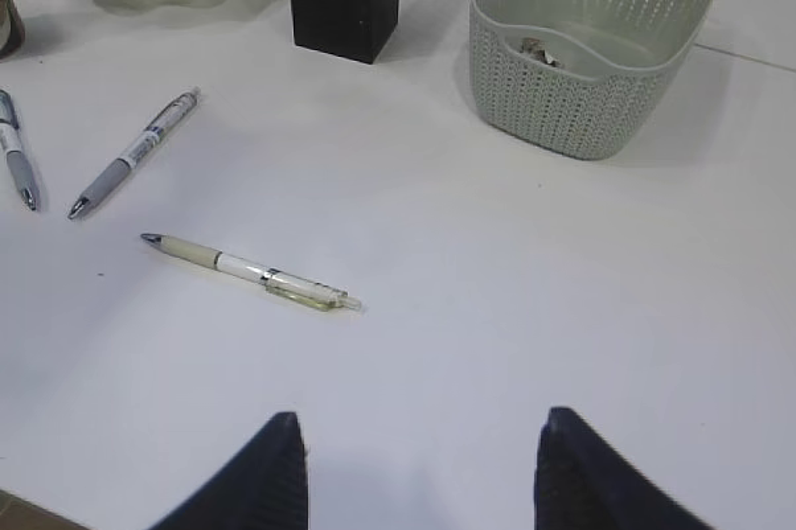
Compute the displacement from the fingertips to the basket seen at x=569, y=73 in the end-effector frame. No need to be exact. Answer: right by 106 mm, up by 26 mm and forward by 351 mm
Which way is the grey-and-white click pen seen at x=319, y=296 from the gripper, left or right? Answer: left
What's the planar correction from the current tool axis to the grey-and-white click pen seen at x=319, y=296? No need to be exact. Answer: left by 57 mm and down by 94 mm
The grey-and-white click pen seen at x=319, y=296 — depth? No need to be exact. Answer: 397 mm
